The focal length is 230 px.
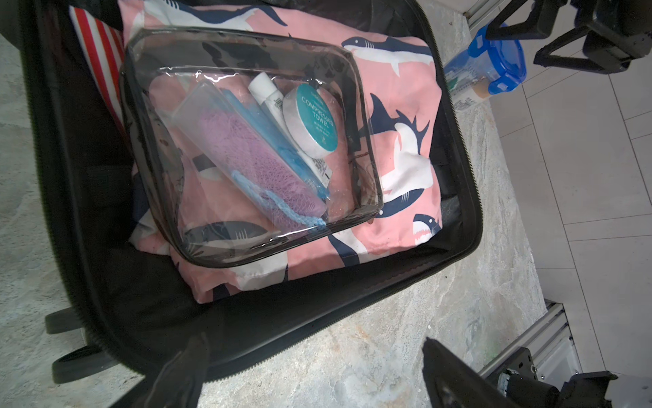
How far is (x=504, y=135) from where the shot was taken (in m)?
0.60

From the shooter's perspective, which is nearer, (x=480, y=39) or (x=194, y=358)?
(x=194, y=358)

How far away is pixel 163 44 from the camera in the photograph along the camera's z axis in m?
0.15

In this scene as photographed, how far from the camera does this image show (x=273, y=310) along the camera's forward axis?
0.16 metres

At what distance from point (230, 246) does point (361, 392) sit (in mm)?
250

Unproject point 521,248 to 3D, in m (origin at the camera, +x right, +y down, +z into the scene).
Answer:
(0.468, 0.069, 0.519)

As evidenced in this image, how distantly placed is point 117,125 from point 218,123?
0.253 ft

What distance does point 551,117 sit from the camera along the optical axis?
1.739 ft

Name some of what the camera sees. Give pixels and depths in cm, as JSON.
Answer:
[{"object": "pink shark-print cloth", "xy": [398, 88], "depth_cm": 24.1}, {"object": "red-striped cloth", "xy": [95, 49], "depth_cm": 15.2}]

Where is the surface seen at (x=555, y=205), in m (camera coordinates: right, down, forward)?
(0.568, -0.023, 0.541)

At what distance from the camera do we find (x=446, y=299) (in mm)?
380

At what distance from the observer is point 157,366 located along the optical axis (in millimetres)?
111

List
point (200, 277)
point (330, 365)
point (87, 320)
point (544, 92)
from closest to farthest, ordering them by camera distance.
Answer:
1. point (87, 320)
2. point (200, 277)
3. point (330, 365)
4. point (544, 92)

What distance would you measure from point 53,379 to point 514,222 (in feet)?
2.46

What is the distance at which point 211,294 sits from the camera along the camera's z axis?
0.508 ft

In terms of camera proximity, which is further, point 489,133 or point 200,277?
point 489,133

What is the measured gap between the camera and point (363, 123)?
0.21 m

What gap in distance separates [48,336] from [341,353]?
10.66 inches
